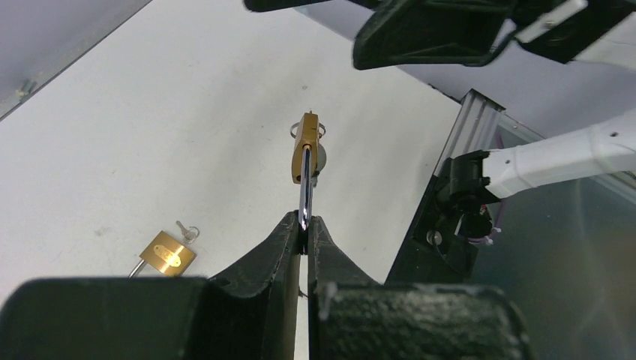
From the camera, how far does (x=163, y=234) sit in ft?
1.677

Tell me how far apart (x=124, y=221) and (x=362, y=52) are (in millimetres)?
527

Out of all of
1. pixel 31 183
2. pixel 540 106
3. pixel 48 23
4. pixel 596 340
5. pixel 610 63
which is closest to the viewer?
pixel 610 63

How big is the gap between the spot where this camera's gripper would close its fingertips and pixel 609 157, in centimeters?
41.7

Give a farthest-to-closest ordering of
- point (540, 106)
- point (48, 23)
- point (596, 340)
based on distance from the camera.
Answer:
1. point (540, 106)
2. point (596, 340)
3. point (48, 23)

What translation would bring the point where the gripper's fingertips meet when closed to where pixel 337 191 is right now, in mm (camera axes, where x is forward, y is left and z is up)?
(459, -44, 3)

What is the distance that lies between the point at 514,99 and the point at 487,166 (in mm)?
338

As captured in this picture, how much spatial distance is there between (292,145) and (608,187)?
733 millimetres

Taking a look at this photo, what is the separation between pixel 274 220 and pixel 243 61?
348mm

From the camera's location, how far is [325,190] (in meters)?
0.605

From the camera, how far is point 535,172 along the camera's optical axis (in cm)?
43.6

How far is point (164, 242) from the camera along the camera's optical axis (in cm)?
50.6

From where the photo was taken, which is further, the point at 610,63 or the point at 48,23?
the point at 48,23

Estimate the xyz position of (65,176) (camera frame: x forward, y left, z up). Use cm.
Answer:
(53.0, 41.4, 1.2)

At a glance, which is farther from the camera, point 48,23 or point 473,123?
point 473,123

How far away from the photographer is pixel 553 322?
60.1 centimetres

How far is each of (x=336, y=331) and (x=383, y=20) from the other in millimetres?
120

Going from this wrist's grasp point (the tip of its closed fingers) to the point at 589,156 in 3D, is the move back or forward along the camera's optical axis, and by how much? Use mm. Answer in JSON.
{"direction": "forward", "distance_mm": 239}

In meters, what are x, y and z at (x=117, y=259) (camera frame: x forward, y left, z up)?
(0.499, 0.308, -0.118)

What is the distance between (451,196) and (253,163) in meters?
0.350

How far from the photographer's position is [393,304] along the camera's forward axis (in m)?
0.032

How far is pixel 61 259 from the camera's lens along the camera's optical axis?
1.591ft

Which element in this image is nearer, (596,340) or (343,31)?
(596,340)

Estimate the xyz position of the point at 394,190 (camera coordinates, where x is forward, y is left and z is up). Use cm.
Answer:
(63.1, -15.1, -1.3)

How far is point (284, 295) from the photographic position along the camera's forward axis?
7.7cm

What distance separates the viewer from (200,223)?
542 mm

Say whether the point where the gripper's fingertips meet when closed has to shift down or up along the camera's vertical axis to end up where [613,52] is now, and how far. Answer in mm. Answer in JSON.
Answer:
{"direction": "up", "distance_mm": 119}
